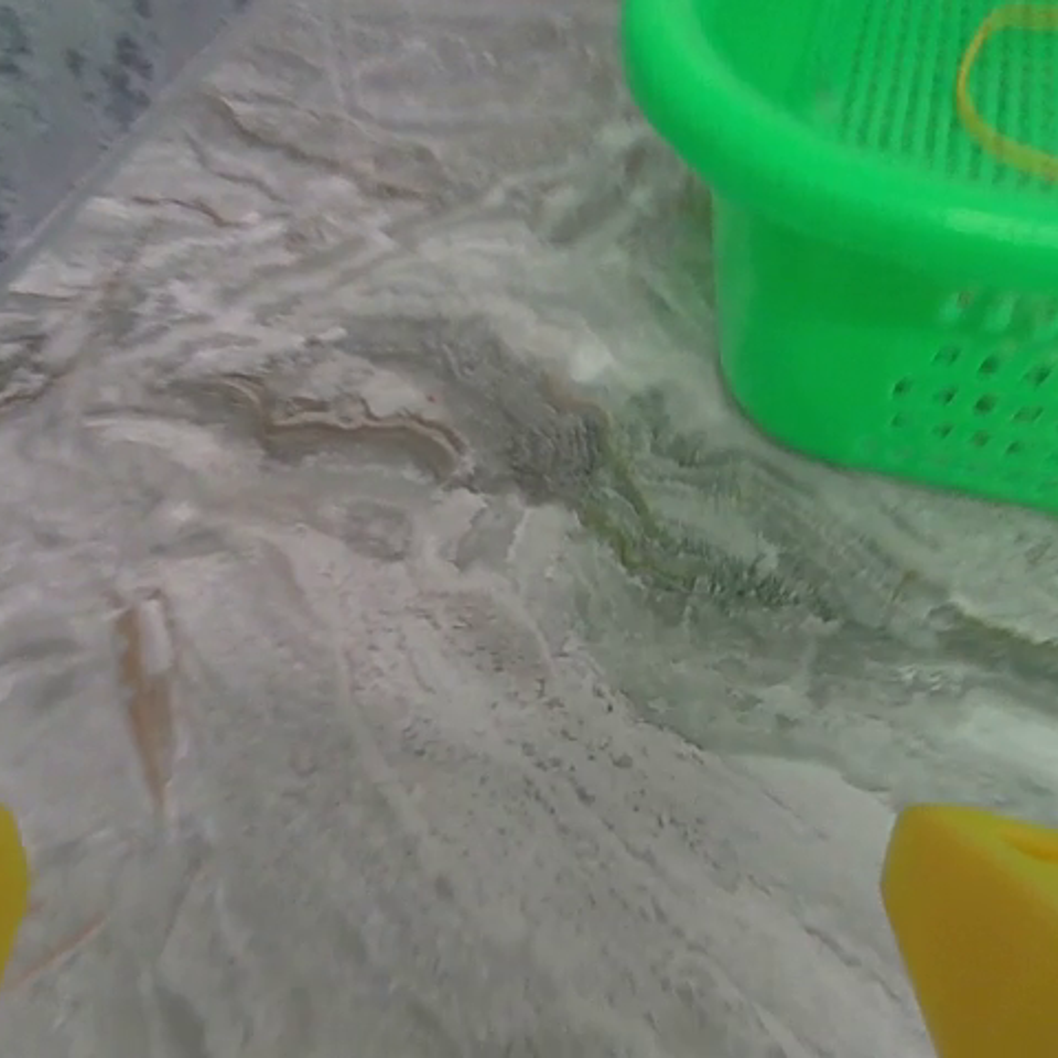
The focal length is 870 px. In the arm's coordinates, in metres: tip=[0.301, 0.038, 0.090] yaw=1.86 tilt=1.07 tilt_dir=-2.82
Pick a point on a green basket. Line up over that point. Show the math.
Green basket: at (895, 380)
Going straight down, the gripper lands at: (473, 972)
Gap right in the picture ~ 0.084 m
Gap up in the picture ~ 0.094 m
Picture right, in the arm's axes = (cos(yaw), sin(yaw)) = (cos(1.86), sin(1.86)) = (-0.285, 0.958)
Picture up, in the arm's axes = (-sin(yaw), cos(yaw)) = (-0.958, -0.285)
Move = gap right * picture right + gap up * picture up = 0.084 * (-0.285, 0.958) + 0.094 * (-0.958, -0.285) = (-0.114, 0.054) m
Goal = tip + move = (0.301, 0.038) + (-0.114, 0.054) = (0.187, 0.092) m
Length of the move = sqrt((-0.114)**2 + 0.054**2) = 0.126 m
Lined up before the move (within 0.02 m)? 0.126 >= 0.02, so no
